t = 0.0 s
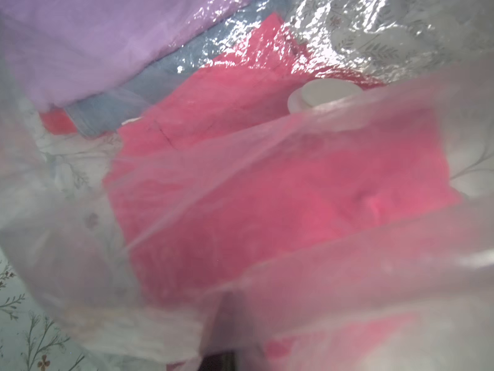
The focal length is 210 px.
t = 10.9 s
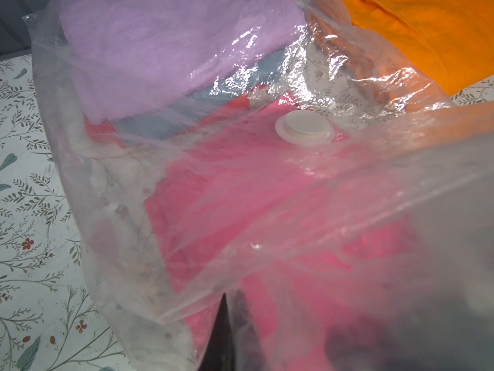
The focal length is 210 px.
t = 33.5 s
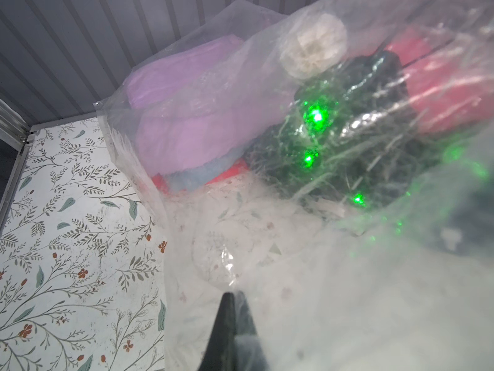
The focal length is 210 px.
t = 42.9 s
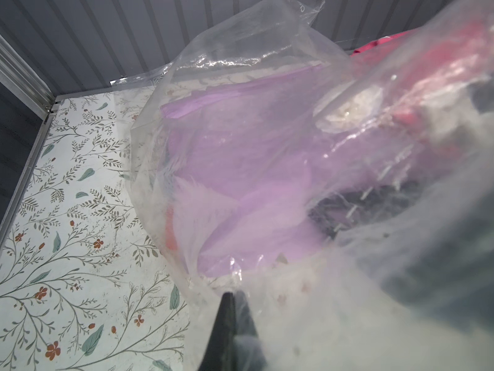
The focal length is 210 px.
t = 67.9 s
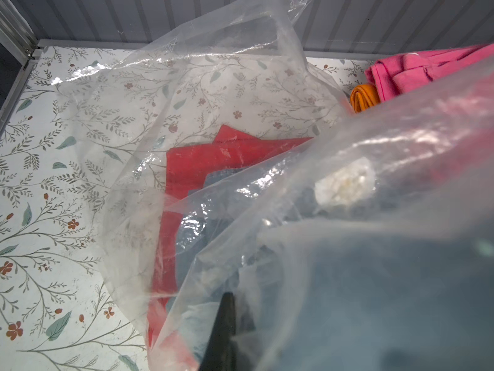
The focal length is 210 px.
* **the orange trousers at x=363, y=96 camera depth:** 14.5 inches
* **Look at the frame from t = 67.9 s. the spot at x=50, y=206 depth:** 11.2 inches
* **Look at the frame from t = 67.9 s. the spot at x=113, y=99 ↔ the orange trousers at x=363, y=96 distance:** 17.3 inches
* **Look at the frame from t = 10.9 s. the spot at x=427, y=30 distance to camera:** 11.0 inches
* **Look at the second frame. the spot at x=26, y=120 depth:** 12.1 inches
